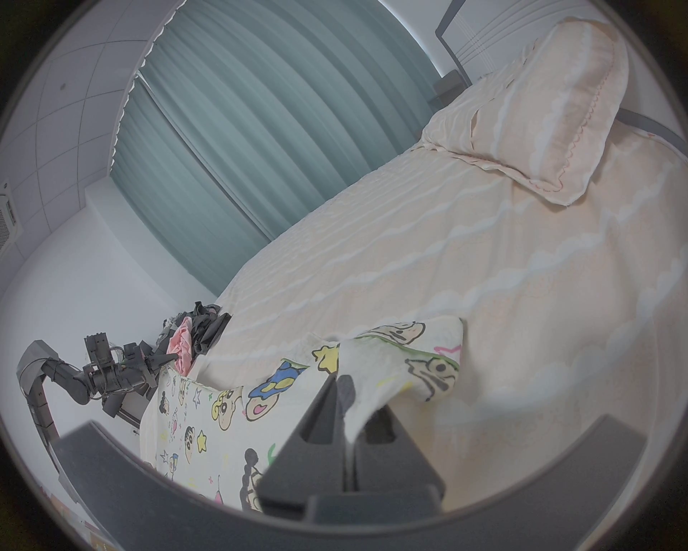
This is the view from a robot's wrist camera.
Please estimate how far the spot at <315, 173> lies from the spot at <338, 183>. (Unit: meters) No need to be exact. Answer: approx. 0.18 meters
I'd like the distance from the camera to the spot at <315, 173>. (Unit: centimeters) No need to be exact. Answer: approx. 120 centimeters
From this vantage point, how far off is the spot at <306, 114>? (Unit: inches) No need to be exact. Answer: approx. 37 inches
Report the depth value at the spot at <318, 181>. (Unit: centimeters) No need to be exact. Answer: approx. 124 centimeters
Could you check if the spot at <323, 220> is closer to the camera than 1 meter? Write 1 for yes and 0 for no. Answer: 1
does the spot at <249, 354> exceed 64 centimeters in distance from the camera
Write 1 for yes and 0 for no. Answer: 0
